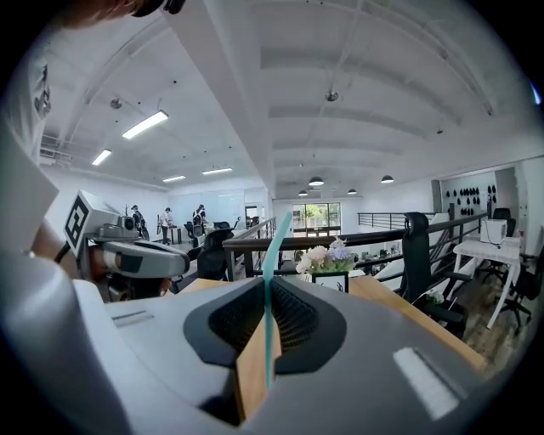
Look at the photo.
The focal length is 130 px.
**quick q: point (382, 162) farther from cam than point (342, 204)? (Y/N)**
N.

**What is the depth value of point (338, 166)?**
Around 523 cm.

**What depth does the camera see point (347, 249) at?**
Looks like 43 cm.

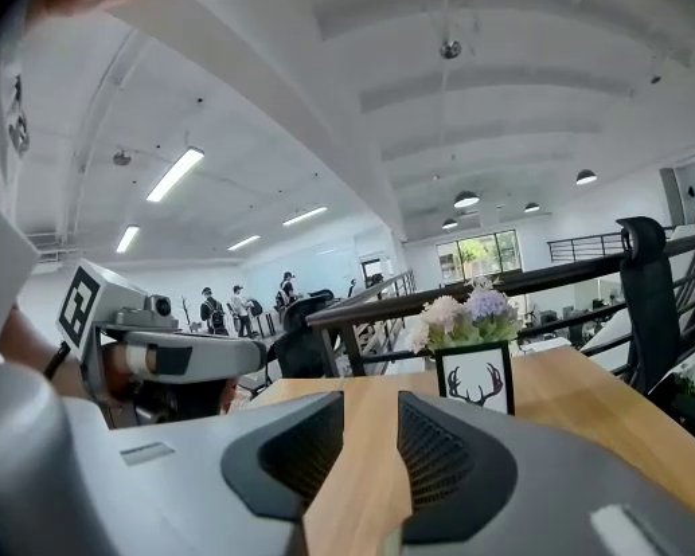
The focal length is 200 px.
**quick q: point (398, 126) farther from cam than point (520, 190)? (Y/N)**
N.

**What is the depth value of point (553, 247)?**
Around 451 cm.

**What depth does the camera see point (331, 220) at?**
Looks like 585 cm.

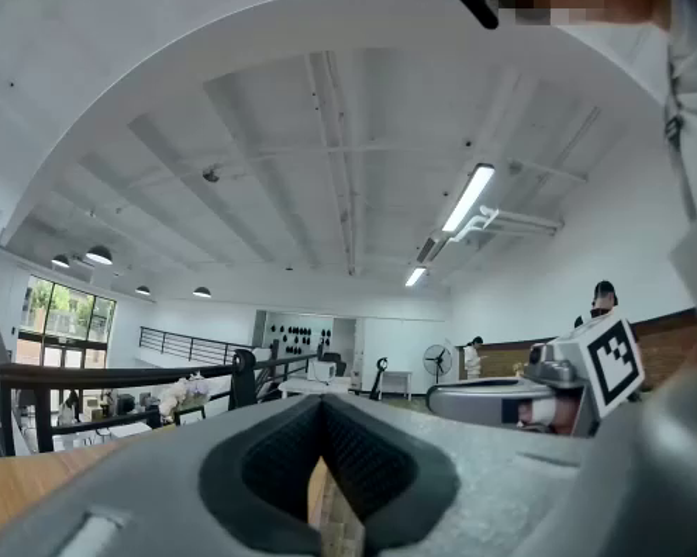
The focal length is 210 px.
**quick q: point (204, 152) farther from cam than point (249, 296)? (Y/N)**
N.

**What is the depth value of point (382, 104)?**
Around 189 cm.

**What depth does the camera see point (379, 350) at?**
Looks like 587 cm.

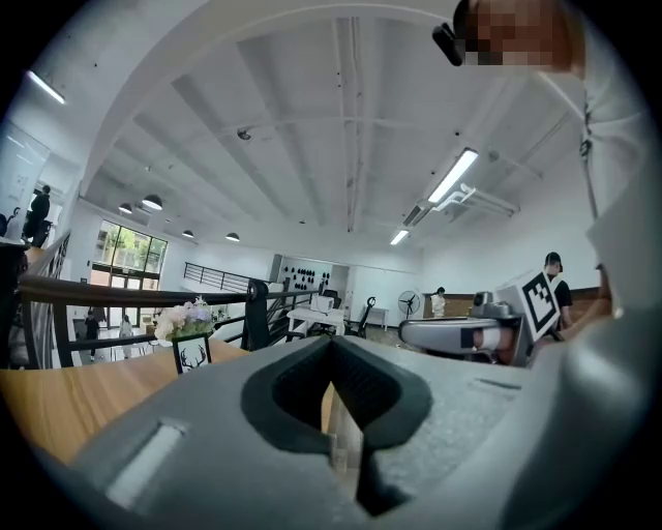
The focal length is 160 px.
**quick q: point (300, 205) farther from cam than point (440, 299)? (Y/N)**
Y.

**What is the depth value of point (203, 149)?**
Around 245 cm.

**What depth does the camera see point (448, 143) at?**
Looks like 166 cm.

